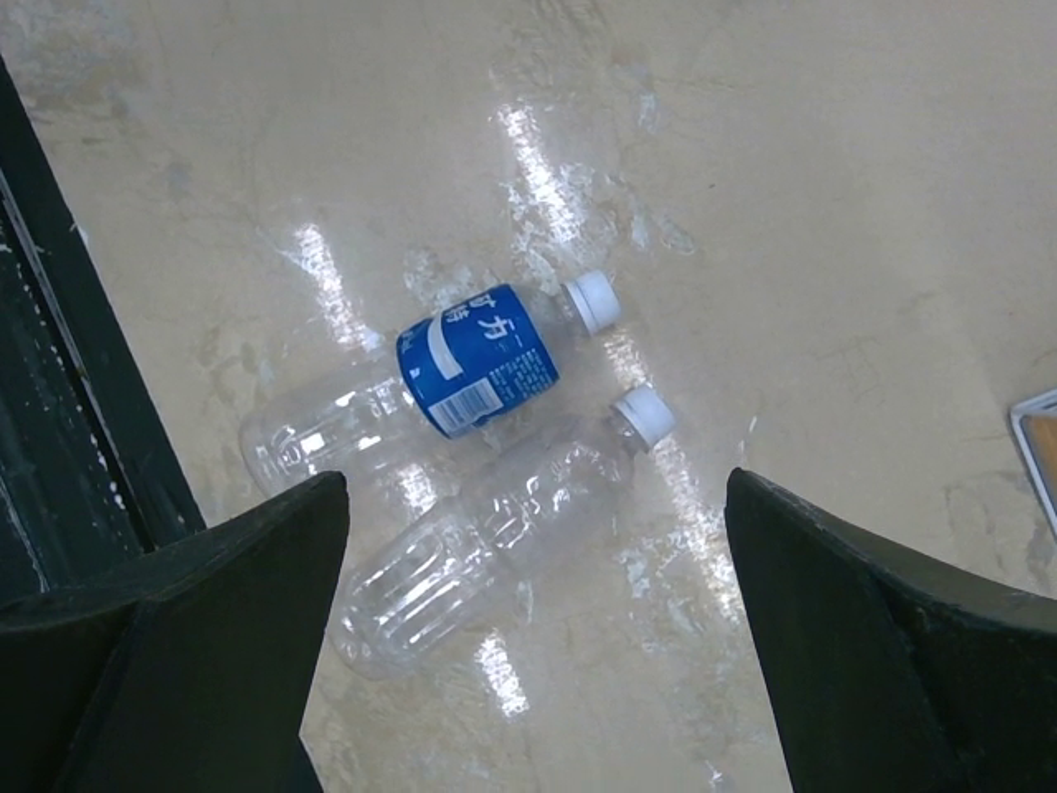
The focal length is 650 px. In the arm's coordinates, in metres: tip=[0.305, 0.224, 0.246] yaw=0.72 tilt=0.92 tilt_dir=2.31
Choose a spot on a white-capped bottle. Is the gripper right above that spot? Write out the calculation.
White-capped bottle: at (530, 508)
Spot straight below the gripper: (550, 455)
Gap right in the image ≈ -0.010 m
Gap up in the image ≈ -0.028 m
Image right, in the arm's axes = (cos(yaw), sin(yaw)) = (cos(0.72), sin(0.72)) = (0.752, 0.659)
Image up, in the arm's axes = (-sin(yaw), cos(yaw)) = (-0.659, 0.752)
Move = gap right × image right + gap up × image up = -0.010 × (0.752, 0.659) + (-0.028) × (-0.659, 0.752) = (0.011, -0.028) m
Target = tip + move = (0.305, 0.224) + (0.011, -0.028) = (0.316, 0.196) m
Length of the move = √(0.011² + (-0.028)²) = 0.030 m
Lined up (within 0.02 m)? 0.030 ≥ 0.02, so no
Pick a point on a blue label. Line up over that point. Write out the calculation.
Blue label: at (474, 362)
Spot straight below the gripper: (550, 455)
Gap right in the image ≈ -0.037 m
Gap up in the image ≈ 0.046 m
Image right, in the arm's axes = (cos(yaw), sin(yaw)) = (cos(0.72), sin(0.72)) = (0.752, 0.659)
Image up, in the arm's axes = (-sin(yaw), cos(yaw)) = (-0.659, 0.752)
Move = gap right × image right + gap up × image up = -0.037 × (0.752, 0.659) + 0.046 × (-0.659, 0.752) = (-0.058, 0.010) m
Target = tip + move = (0.305, 0.224) + (-0.058, 0.010) = (0.247, 0.234) m
Length of the move = √((-0.058)² + 0.010²) = 0.059 m
Lined up before the move (within 0.02 m)? 0.059 ≥ 0.02, so no
